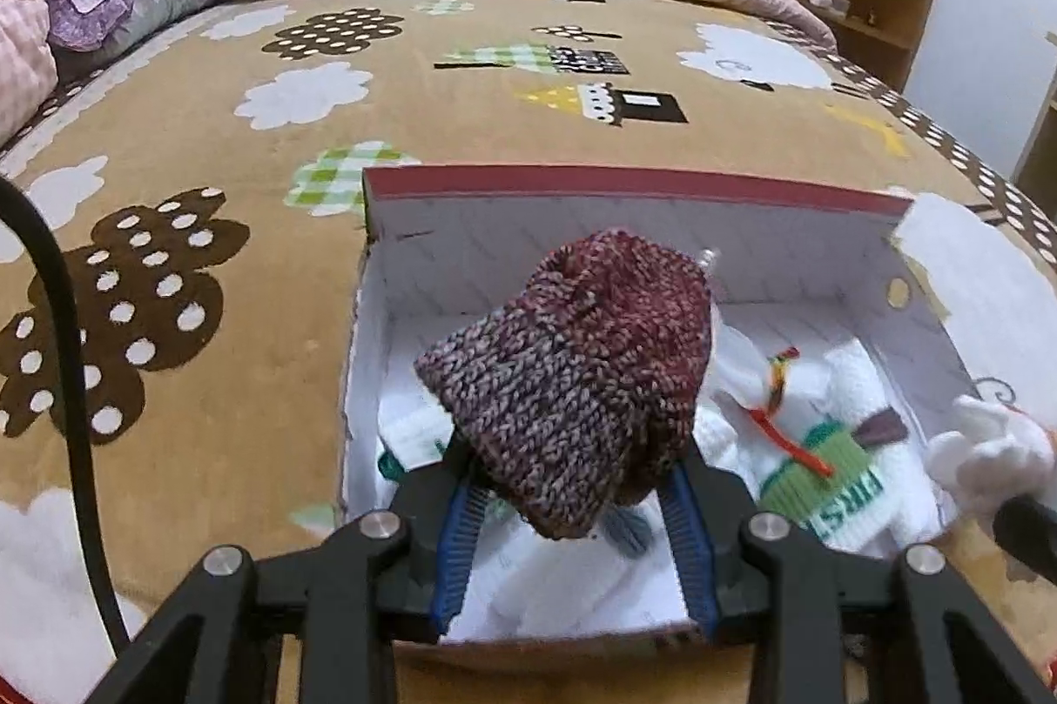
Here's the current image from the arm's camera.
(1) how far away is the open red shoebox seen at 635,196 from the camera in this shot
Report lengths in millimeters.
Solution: 226 millimeters
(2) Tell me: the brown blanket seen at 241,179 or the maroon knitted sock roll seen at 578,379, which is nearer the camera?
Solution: The maroon knitted sock roll
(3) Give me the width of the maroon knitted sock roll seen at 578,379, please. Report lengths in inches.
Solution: 1.8 inches
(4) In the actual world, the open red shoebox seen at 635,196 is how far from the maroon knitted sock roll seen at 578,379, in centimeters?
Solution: 14.8 centimeters
